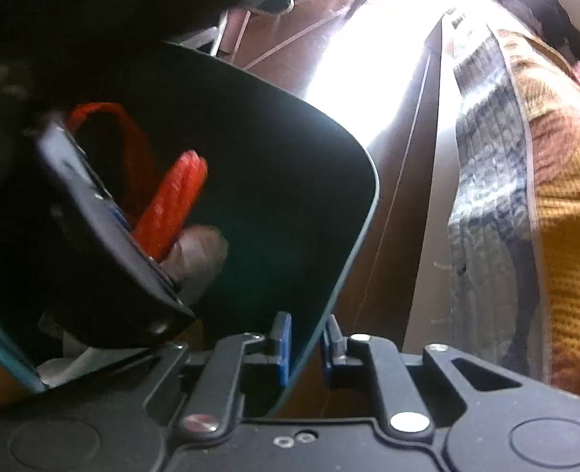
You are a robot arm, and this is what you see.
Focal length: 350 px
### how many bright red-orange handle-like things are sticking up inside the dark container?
just one

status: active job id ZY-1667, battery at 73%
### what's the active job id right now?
the active job id is ZY-1667.

### Length of the straight line joining the spot at column 577, row 199 and the surface at column 545, row 229? Report lengths in cm. Leave out the unit.
3.2

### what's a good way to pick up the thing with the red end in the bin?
grip it gently by the red end

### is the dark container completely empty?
no, there are things in it

### Estimate the distance between the camera and the spot at column 577, row 199. Report lengths in cm. Leave out the unit.
16.8

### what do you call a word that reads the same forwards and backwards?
it's called a palindrome, like 'level'.

### how far away is the surface at column 455, row 74 from the camera in this shot
Report lengths in cm. Leave out the unit.
53.3

### how far between the surface at column 192, row 46 and the surface at column 241, row 41
Report lengths in cm. Leave out the unit.
27.4

